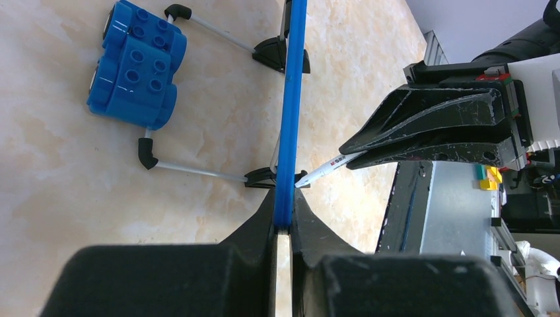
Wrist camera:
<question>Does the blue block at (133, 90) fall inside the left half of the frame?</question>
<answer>Yes.</answer>
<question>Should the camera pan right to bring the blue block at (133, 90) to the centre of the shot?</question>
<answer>No.</answer>
